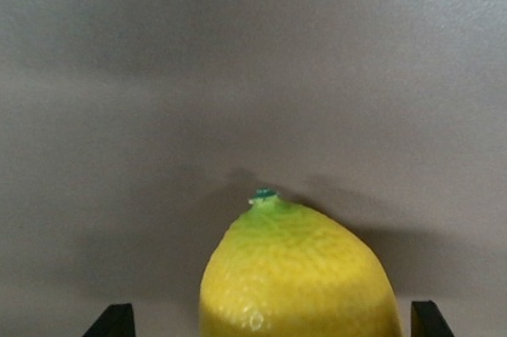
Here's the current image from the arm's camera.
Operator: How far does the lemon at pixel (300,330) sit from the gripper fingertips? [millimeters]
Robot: Distance is 38 mm.
